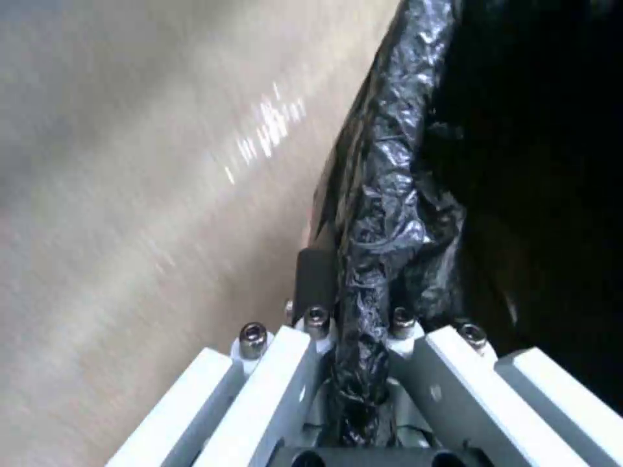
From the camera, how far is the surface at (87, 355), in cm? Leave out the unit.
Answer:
30.1
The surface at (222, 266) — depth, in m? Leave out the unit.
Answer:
0.368
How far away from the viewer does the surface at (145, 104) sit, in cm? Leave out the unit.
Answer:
38.0
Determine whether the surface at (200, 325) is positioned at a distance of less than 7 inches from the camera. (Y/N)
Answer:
N
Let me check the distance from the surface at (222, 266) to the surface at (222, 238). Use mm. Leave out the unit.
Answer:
27
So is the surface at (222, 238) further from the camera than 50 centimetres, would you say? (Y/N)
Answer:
N
